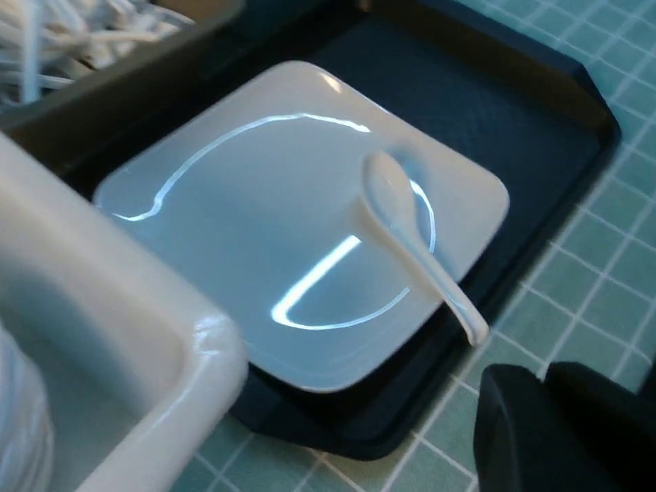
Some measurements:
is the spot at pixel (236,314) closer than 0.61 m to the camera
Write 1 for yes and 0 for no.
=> 1
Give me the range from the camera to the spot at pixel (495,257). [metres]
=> 0.466 m.
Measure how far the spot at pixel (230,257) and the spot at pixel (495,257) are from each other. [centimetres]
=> 19.6 cm.
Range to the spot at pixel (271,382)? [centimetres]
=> 38.1 cm.
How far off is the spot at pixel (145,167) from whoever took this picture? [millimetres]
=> 459 mm.
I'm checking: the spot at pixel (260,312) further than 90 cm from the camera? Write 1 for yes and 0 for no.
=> 0
